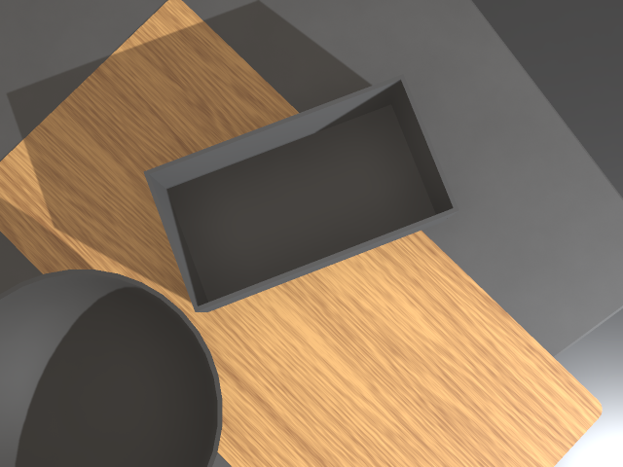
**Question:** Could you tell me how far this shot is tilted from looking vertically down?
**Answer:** about 6 degrees

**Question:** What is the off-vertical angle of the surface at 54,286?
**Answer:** about 15 degrees

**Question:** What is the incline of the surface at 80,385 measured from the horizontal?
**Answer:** about 0 degrees

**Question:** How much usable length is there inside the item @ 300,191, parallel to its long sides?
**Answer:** about 18 centimetres

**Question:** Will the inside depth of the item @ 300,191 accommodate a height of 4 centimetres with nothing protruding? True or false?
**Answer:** true

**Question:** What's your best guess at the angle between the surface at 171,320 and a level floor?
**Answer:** about 64 degrees

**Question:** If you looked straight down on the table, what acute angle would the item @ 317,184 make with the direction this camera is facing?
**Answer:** about 69 degrees

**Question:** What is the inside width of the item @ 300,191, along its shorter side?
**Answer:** about 9 centimetres

